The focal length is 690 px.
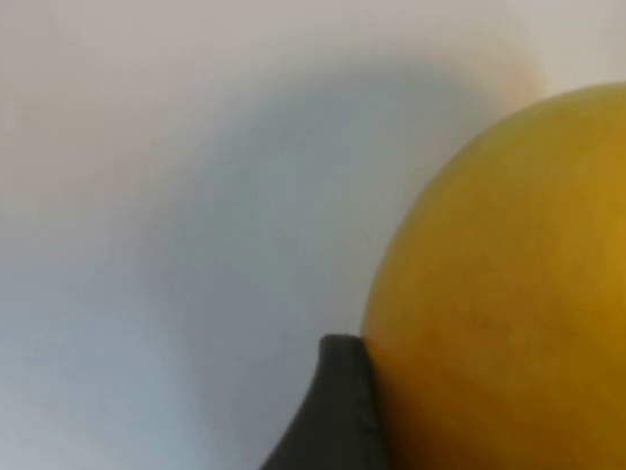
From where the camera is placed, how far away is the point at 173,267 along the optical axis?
14.5 cm

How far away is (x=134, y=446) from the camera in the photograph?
0.507 feet

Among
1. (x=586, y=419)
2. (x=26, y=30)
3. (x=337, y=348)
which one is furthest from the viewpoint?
(x=26, y=30)

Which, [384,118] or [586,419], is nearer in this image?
[586,419]

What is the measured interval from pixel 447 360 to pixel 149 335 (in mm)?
81

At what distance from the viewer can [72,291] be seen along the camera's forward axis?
0.146 metres

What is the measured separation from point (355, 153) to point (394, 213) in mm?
15

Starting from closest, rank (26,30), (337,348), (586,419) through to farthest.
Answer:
(586,419)
(337,348)
(26,30)

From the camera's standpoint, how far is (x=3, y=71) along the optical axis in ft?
0.446

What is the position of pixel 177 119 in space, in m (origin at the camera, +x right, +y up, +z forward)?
(-0.027, 0.023, 0.138)

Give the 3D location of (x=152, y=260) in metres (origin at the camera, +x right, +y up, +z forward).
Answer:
(-0.034, -0.005, 0.145)

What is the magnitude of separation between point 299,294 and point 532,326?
0.235 ft

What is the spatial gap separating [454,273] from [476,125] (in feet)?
0.191

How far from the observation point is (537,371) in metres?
0.079

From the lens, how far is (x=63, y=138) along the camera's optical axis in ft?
0.456

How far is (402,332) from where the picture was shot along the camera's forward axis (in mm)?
94

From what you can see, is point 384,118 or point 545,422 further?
point 384,118

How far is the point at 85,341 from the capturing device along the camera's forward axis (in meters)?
0.149

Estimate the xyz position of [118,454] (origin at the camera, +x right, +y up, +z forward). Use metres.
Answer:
(-0.044, -0.050, 0.155)

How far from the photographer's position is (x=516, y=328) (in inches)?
3.23

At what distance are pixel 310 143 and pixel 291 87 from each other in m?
0.012

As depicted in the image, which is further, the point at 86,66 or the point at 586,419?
the point at 86,66

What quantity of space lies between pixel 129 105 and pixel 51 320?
1.94 inches
